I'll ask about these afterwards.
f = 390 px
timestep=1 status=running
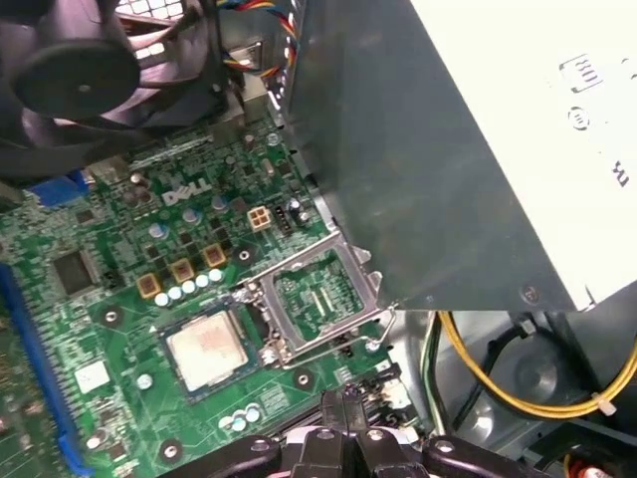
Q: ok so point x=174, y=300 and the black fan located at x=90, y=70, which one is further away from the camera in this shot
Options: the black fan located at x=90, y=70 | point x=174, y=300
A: point x=174, y=300
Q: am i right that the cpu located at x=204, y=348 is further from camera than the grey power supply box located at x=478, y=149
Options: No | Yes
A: Yes
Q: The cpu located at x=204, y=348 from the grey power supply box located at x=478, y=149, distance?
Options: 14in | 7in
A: 7in
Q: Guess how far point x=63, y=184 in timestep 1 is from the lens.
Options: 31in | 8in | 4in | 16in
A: 8in
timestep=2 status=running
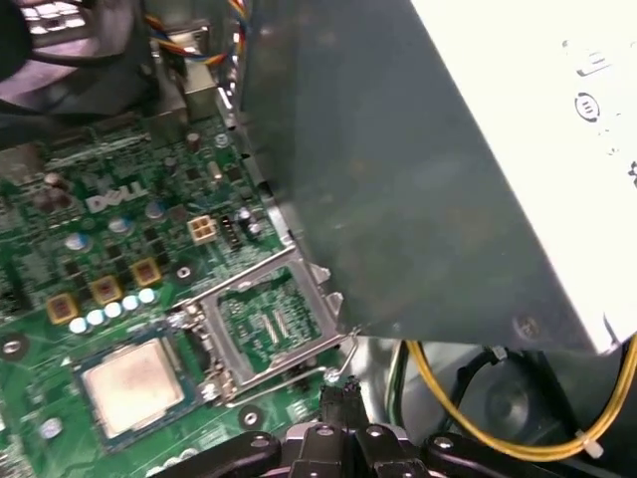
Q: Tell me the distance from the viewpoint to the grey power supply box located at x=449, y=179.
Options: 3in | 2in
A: 3in
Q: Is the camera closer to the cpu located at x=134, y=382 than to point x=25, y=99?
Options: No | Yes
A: No
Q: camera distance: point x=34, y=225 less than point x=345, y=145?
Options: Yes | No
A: No
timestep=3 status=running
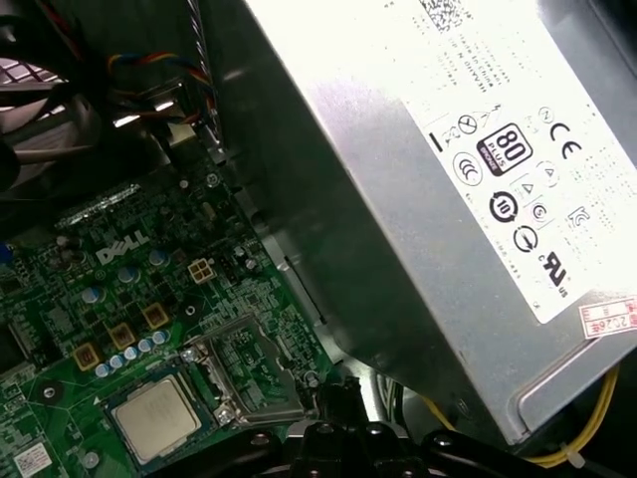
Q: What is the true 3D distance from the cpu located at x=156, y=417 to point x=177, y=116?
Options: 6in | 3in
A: 6in
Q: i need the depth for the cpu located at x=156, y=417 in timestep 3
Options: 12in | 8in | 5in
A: 8in
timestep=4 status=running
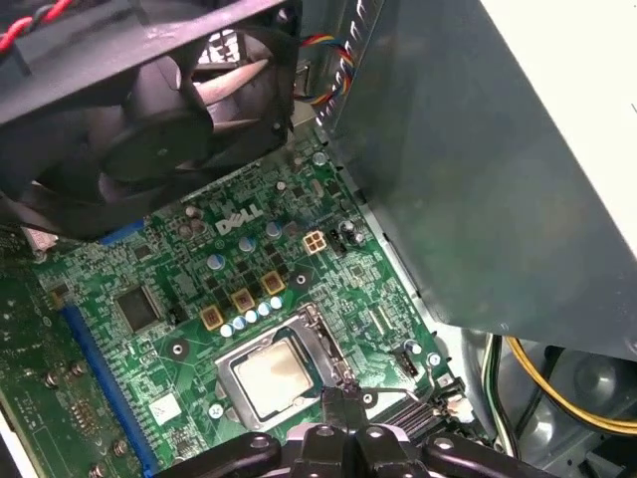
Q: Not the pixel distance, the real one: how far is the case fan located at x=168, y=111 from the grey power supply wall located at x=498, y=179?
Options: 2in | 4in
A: 4in
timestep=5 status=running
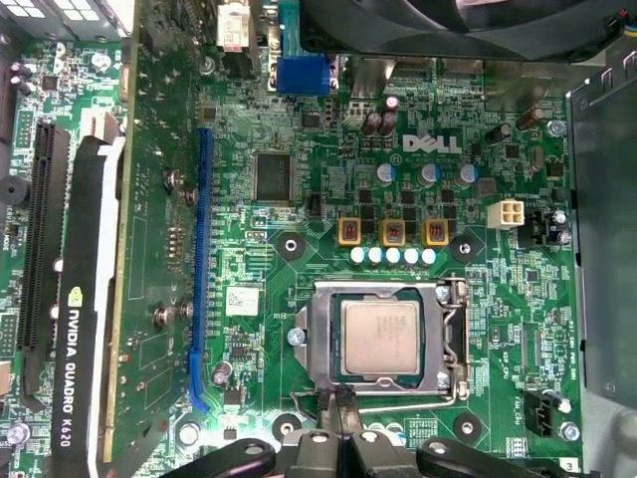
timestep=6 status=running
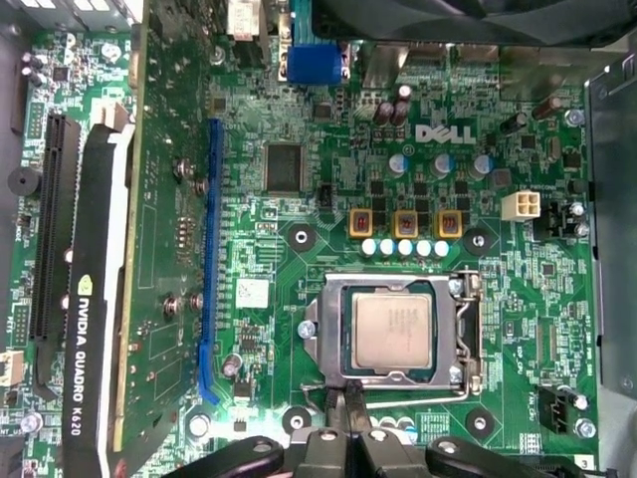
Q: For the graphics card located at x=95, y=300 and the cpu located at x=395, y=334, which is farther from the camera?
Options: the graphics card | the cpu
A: the cpu
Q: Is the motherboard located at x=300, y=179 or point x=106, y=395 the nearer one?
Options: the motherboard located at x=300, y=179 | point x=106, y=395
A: point x=106, y=395
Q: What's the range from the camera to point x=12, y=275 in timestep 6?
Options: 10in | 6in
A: 6in
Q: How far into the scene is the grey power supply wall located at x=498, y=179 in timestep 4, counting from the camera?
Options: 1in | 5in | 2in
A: 5in
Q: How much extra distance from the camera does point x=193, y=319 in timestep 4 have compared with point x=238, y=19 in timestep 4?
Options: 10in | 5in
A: 5in
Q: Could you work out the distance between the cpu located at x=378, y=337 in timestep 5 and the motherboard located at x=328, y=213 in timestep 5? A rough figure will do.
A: 2in.
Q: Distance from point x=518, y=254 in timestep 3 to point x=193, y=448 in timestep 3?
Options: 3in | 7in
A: 7in
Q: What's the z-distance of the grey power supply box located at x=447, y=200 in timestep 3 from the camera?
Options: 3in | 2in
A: 3in
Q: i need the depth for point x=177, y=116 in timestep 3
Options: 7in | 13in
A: 7in
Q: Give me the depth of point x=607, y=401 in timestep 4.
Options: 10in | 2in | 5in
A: 10in
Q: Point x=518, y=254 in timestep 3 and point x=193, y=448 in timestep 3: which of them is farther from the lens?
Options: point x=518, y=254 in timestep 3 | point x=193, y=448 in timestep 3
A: point x=193, y=448 in timestep 3
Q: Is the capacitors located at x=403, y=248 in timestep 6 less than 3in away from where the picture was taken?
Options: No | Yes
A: No
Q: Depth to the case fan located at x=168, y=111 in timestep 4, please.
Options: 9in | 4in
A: 4in
